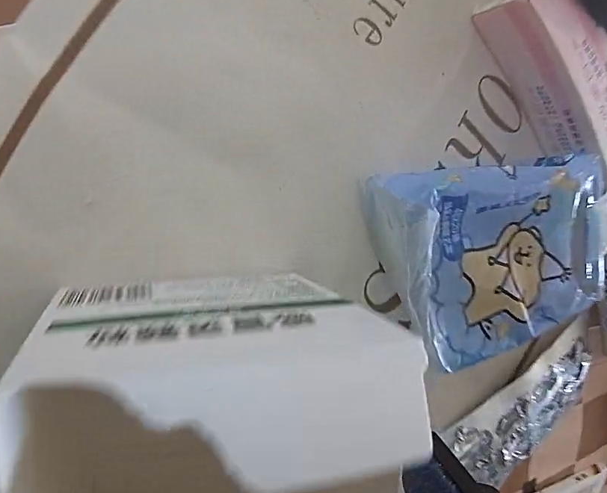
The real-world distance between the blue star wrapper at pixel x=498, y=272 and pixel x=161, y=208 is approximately 10.9 cm.
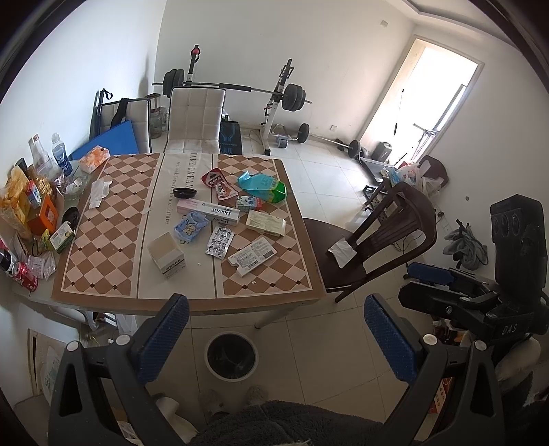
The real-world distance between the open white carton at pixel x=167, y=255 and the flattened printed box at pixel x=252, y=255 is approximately 25.6 cm.
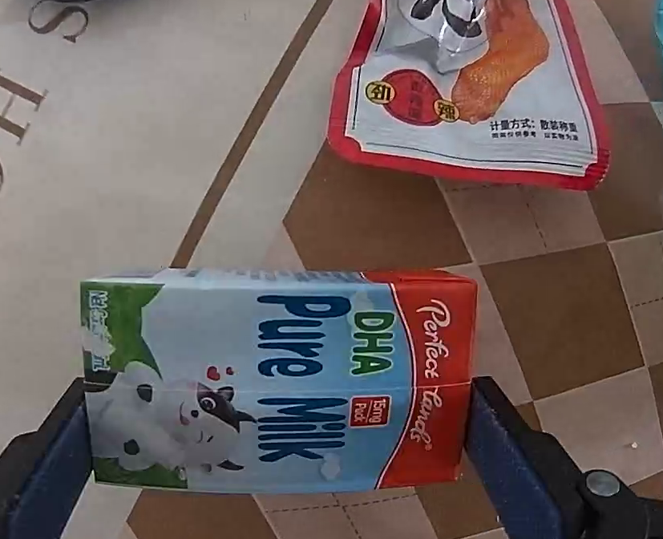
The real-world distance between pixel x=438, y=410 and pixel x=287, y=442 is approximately 3.6 cm.
